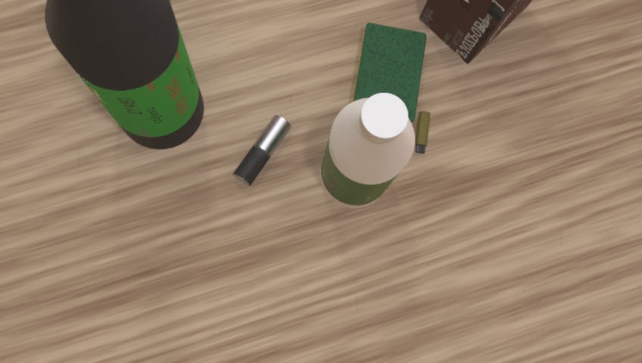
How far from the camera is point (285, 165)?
577 mm

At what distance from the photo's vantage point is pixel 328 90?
594 mm

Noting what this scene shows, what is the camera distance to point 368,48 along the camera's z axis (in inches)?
22.80

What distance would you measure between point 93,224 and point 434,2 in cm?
35.5

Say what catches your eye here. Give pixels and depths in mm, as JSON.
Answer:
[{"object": "sponge", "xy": [391, 64], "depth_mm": 577}, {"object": "bottle", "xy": [366, 150], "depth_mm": 433}]

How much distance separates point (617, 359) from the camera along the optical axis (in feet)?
1.836

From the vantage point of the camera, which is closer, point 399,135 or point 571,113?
point 399,135

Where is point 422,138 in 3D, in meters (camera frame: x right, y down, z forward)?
(0.092, -0.039, 0.582)

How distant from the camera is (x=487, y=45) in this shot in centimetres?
61.4

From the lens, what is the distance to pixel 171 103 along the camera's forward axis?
18.99 inches

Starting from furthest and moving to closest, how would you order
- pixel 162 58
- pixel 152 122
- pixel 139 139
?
pixel 139 139
pixel 152 122
pixel 162 58

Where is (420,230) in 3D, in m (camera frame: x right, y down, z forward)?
(0.088, 0.043, 0.572)

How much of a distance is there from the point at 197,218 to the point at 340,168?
6.30 inches

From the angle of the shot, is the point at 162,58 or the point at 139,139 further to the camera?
the point at 139,139

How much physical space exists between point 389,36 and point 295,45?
0.088m

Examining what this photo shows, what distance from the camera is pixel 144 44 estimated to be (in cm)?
38.8

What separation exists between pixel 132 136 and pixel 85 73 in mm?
147

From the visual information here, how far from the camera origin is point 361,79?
22.55 inches
